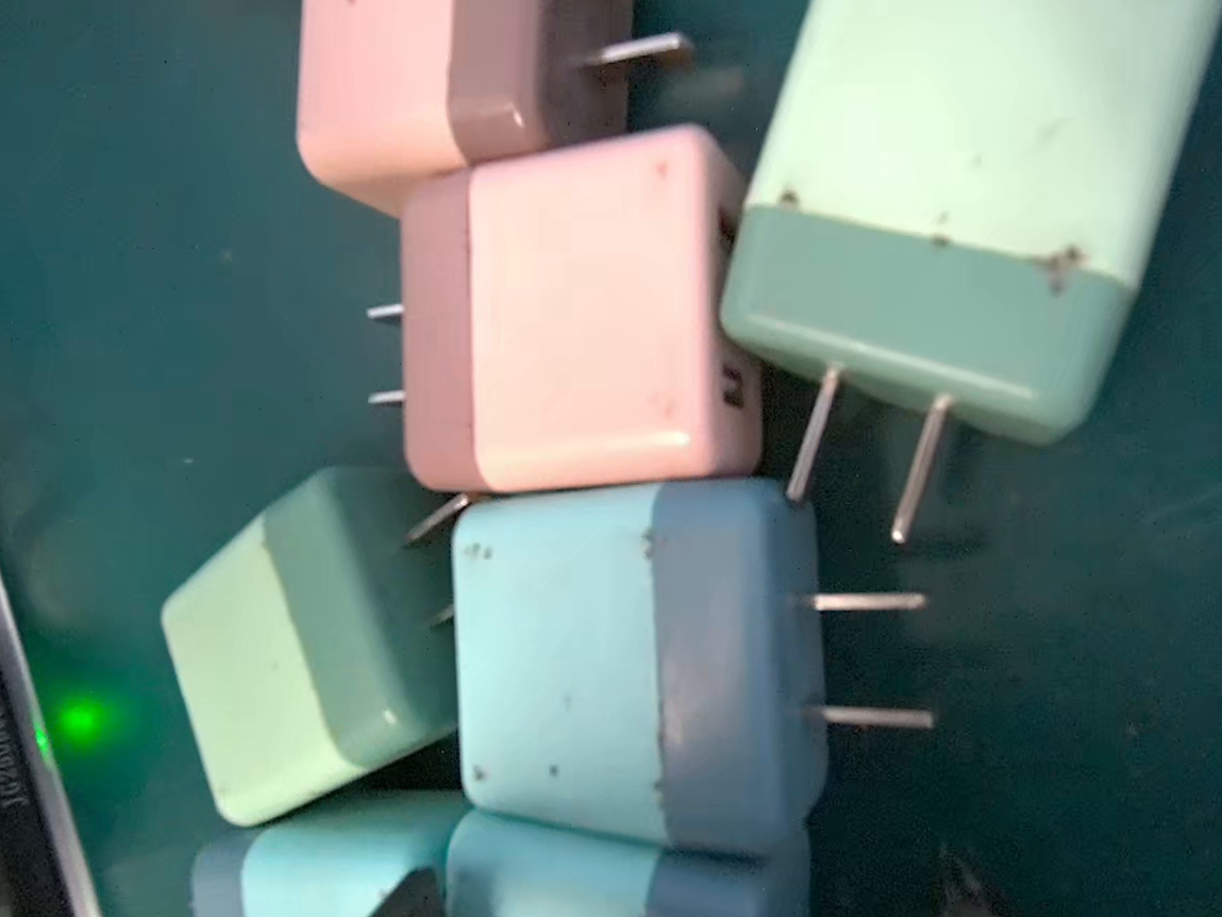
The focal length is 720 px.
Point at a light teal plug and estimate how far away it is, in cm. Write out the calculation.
Position in the image: (961, 181)
Edge pixels: (765, 144), (1147, 260)
Size in pixels = √((1147 - 765)² + (260 - 144)²) = 399 px
Real size ≈ 4.0 cm
Distance from the camera = focal length × real size / size in pixels = 720 × 4.0 / 399 = 7.2 cm
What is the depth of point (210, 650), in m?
0.116
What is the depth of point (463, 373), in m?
0.097
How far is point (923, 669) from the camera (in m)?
0.098
